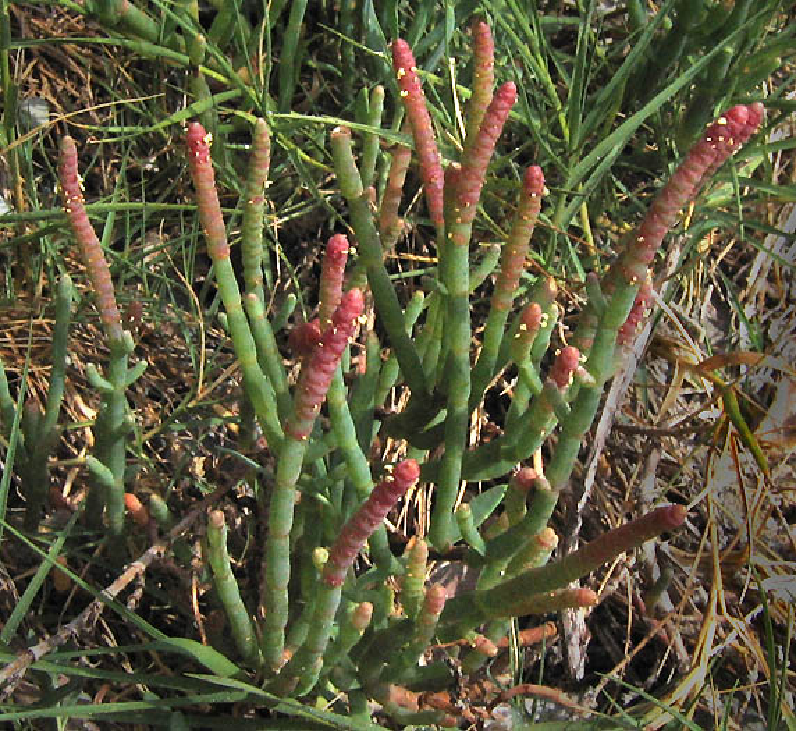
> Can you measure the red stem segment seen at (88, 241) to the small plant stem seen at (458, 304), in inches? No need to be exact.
3in
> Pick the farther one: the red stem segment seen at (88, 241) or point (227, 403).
point (227, 403)
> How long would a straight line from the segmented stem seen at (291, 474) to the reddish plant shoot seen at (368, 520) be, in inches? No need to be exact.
1in
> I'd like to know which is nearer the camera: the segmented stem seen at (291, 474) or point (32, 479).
the segmented stem seen at (291, 474)
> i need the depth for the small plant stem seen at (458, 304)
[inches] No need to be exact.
12in
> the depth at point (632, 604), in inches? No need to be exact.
16in
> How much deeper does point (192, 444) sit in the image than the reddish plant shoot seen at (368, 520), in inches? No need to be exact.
5in
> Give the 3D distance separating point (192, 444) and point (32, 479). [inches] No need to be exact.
2in
